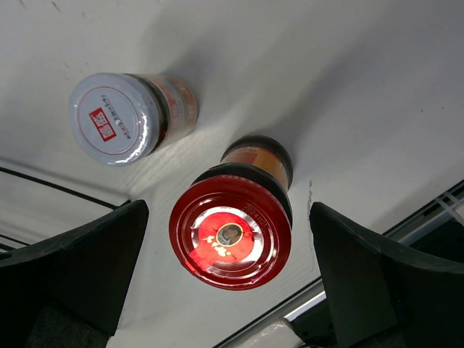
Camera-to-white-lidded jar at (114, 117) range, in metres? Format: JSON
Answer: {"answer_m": 0.184}
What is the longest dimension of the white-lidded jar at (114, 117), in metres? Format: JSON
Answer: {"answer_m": 0.103}
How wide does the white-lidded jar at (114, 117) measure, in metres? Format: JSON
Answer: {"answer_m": 0.057}
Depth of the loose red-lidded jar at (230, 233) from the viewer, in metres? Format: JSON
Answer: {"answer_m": 0.147}
